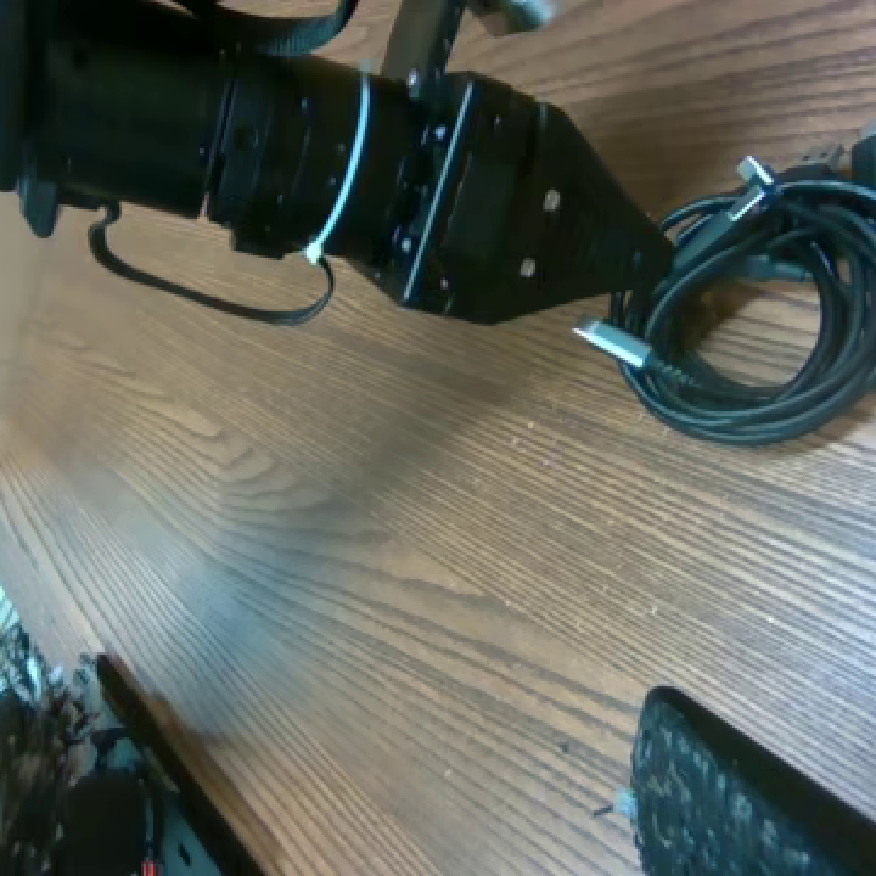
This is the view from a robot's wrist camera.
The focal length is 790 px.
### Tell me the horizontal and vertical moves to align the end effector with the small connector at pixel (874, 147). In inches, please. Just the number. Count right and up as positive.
6.9, 1.9

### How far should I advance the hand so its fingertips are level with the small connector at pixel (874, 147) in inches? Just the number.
8.6

